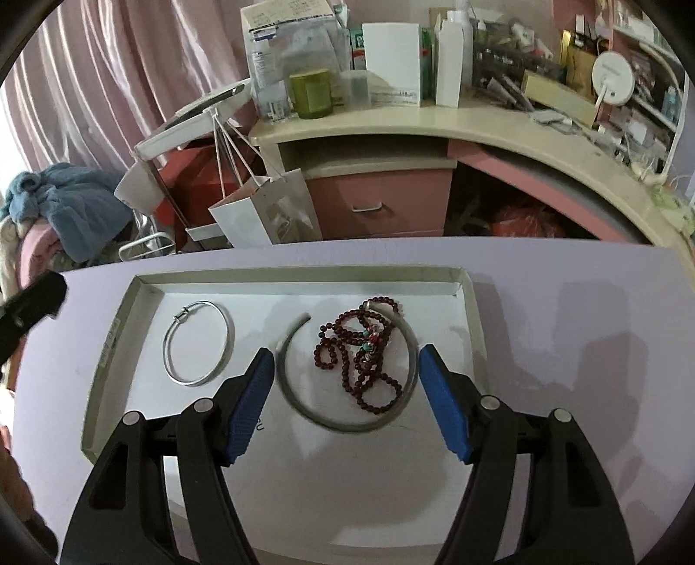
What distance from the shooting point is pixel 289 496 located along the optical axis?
0.118 meters

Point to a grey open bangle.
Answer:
(303, 412)

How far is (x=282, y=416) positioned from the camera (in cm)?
14.9

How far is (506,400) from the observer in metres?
0.134

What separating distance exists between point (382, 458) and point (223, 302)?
0.540 ft

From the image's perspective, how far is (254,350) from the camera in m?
0.176

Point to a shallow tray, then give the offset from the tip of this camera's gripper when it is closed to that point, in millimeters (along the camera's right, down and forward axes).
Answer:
(303,276), offset (-32, -41, 61)

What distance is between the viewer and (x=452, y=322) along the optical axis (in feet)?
0.550

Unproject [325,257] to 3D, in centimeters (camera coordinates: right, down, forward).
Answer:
(-1.8, -2.1, 22.0)

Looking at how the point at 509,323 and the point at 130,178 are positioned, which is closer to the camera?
the point at 509,323

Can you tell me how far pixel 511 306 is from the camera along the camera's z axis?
0.171 metres

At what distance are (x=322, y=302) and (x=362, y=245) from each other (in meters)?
0.063

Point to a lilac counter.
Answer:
[564, 347]

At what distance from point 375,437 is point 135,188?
0.575 meters

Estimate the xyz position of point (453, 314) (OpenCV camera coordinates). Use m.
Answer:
(0.072, 0.021, 0.170)

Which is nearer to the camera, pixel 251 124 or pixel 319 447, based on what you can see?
pixel 319 447

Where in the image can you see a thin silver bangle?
[198, 343]

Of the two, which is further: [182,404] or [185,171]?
[185,171]

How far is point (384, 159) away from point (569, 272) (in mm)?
406

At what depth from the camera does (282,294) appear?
199 mm

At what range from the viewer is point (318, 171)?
0.491 meters

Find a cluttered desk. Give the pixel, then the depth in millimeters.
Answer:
(434, 117), 413 millimeters
